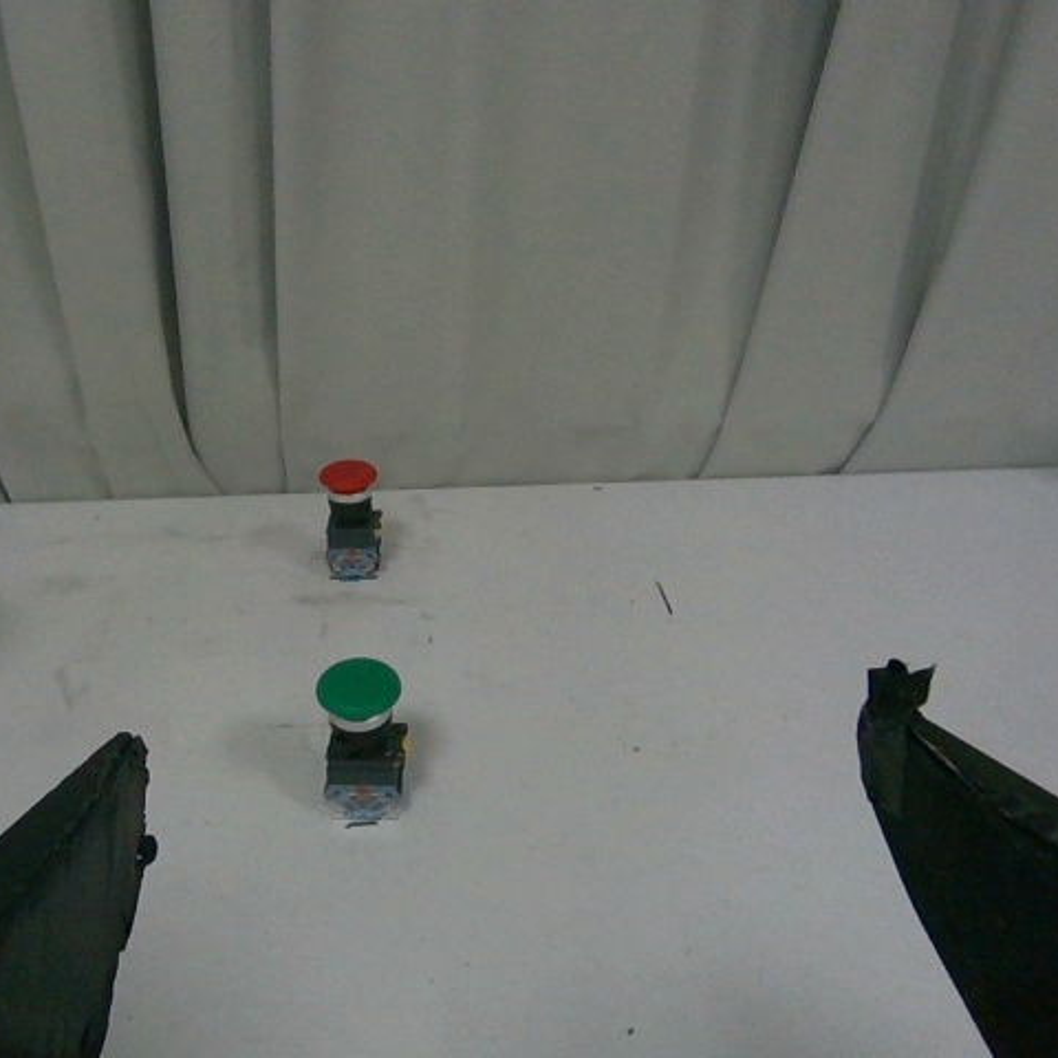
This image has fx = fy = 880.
- How far off is the red-capped button seen at (347, 474) from the green-capped button seen at (358, 688), in inches?
- ~8.6 in
- Width of the green-capped button seen at (358, 688) please. Report lengths in inches.
- ~1.5 in
- Which is nearer to us in this shot, the red-capped button seen at (347, 474) or the green-capped button seen at (358, 688)?
- the green-capped button
